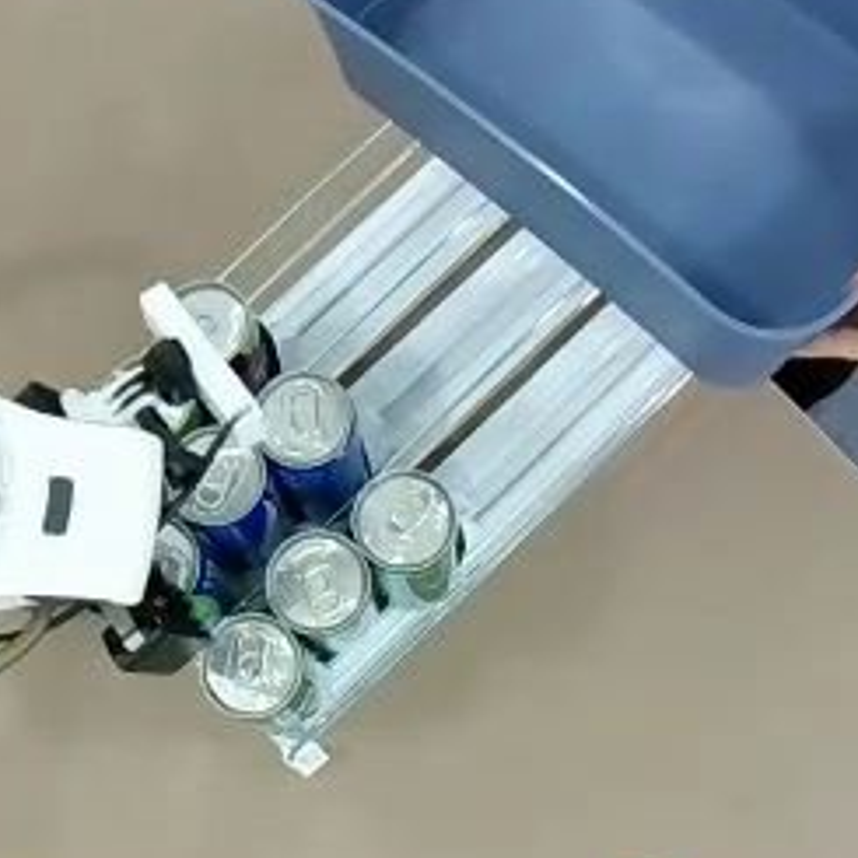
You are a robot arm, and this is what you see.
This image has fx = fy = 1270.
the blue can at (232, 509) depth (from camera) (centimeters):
62.8
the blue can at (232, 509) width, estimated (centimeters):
4.6
